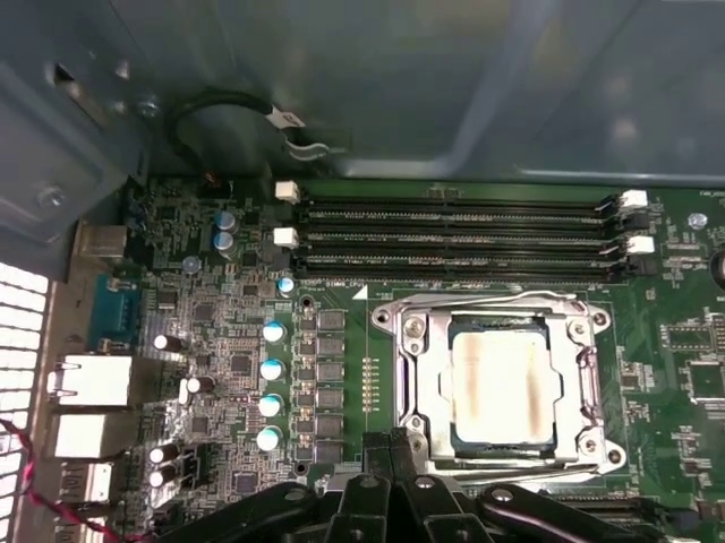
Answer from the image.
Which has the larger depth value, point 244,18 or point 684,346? point 684,346
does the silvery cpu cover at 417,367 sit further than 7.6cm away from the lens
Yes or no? Yes.
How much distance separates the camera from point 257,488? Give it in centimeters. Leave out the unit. 17.3
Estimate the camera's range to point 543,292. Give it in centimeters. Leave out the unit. 19.2
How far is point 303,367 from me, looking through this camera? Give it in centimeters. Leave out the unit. 18.3
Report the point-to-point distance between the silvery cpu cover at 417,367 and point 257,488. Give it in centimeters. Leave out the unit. 7.8
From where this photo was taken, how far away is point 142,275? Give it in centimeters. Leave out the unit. 18.9
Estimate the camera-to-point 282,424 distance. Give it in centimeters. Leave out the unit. 17.8
